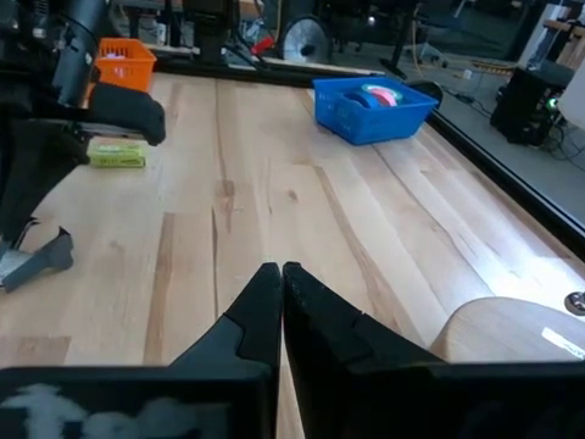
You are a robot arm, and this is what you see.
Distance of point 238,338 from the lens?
approximately 6.5 centimetres

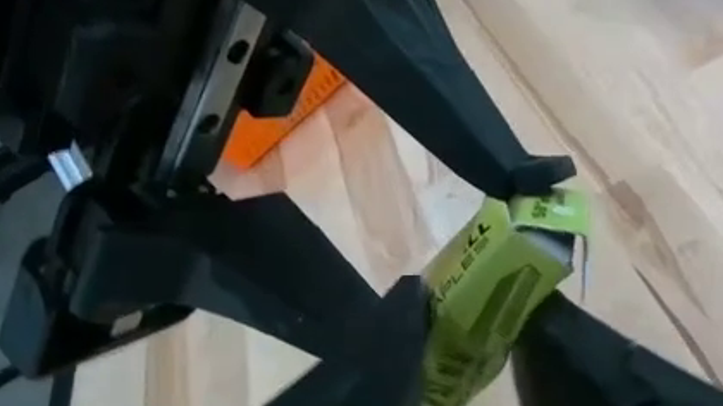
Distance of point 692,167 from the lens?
approximately 27.4 centimetres

